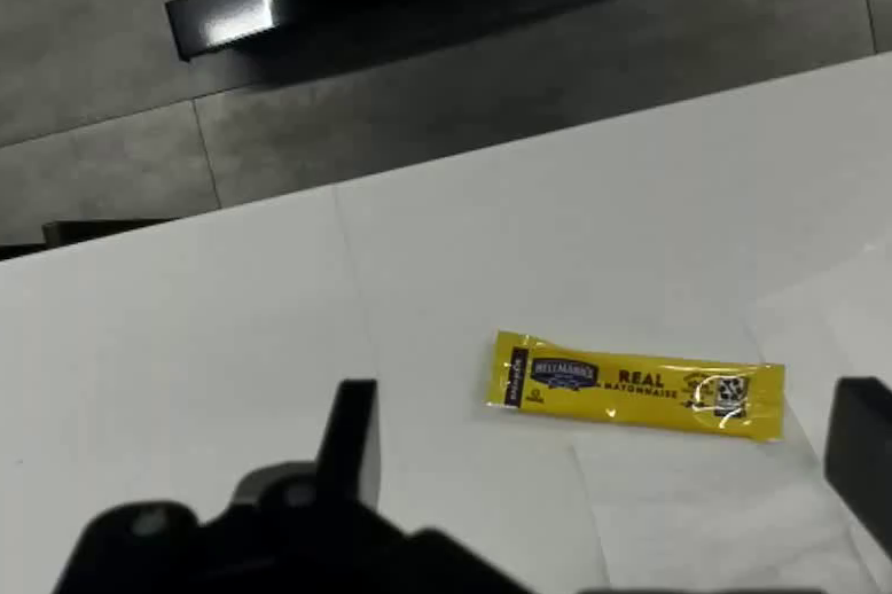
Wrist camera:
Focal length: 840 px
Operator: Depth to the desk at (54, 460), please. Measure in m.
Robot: 0.347 m.
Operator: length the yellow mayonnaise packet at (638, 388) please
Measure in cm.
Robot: 10.9 cm.
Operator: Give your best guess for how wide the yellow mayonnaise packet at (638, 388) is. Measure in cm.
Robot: 2.7 cm.
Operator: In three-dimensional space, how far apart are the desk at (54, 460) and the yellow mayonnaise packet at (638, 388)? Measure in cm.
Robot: 23.8 cm.
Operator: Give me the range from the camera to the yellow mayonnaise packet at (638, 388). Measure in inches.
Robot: 12.3 in.
